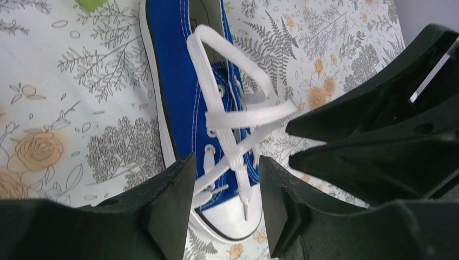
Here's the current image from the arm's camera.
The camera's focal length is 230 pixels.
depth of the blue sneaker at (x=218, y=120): 5 inches
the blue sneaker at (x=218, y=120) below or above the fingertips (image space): above
